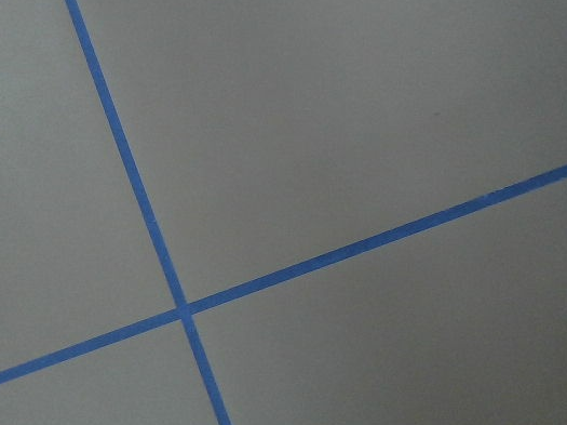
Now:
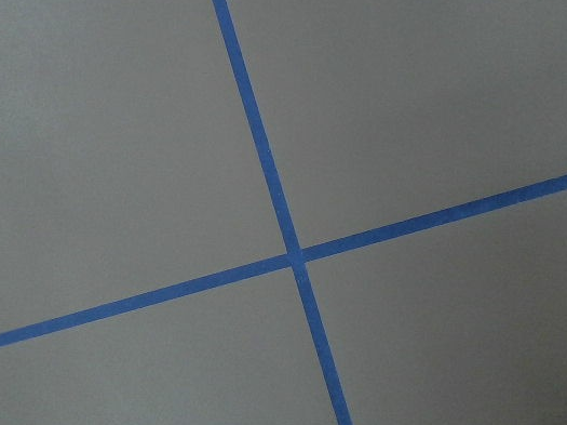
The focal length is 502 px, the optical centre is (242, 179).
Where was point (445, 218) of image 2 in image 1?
[304, 269]
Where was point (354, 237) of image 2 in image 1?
[231, 290]
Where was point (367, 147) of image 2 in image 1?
[236, 213]
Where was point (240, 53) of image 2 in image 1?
[126, 140]
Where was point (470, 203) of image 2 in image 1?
[323, 255]
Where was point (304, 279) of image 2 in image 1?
[192, 329]
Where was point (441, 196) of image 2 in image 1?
[299, 250]
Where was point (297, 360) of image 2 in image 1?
[191, 400]
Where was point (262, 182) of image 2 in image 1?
[152, 248]
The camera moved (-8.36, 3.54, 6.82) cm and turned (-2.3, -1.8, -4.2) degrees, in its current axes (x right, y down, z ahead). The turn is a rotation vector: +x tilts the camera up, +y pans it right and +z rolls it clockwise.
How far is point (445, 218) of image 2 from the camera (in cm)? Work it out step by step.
In image 1: (304, 269)
Lens distortion: small
Corrected for the turn = (304, 269) rotated by (2.3, 1.8, 4.2) degrees = (314, 254)
Shift in x = 314 - 445 = -131 px
Pixels from centre = 314 - 242 = 72 px
Depth = (focal length * move right - pixels from centre * move ahead) / shift = (502 * (-8.36) - 72 * 6.82) / (-131) = (-4196.72 - 491.04) / (-131) = -4687.76 / (-131) = 35.8 cm
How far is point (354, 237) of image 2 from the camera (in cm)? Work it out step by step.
In image 1: (231, 290)
Lens distortion: small
Corrected for the turn = (231, 290) rotated by (2.3, 1.8, 4.2) degrees = (239, 268)
Shift in x = 239 - 354 = -115 px
Pixels from centre = 239 - 242 = -3 px
Depth = (focal length * move right - pixels from centre * move ahead) / shift = (502 * (-8.36) - (-3) * 6.82) / (-115) = (-4196.72 - (-20.46)) / (-115) = -4176.26 / (-115) = 36.3 cm
